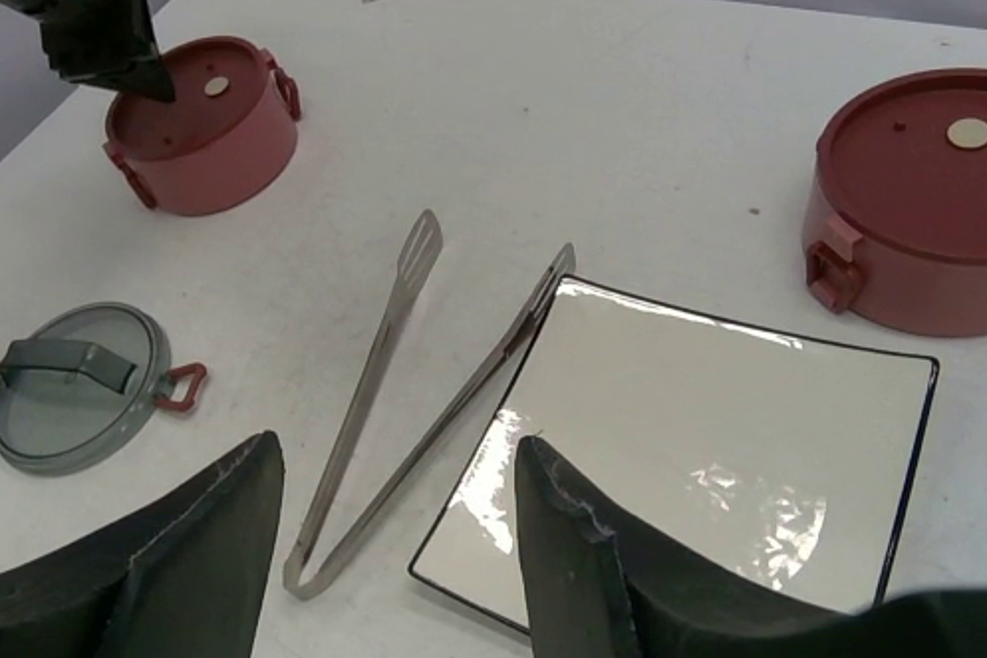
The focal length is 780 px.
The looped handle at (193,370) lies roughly 0.437 meters from the fingertips.
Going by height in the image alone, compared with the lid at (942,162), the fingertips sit lower.
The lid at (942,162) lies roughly 0.420 meters from the fingertips.
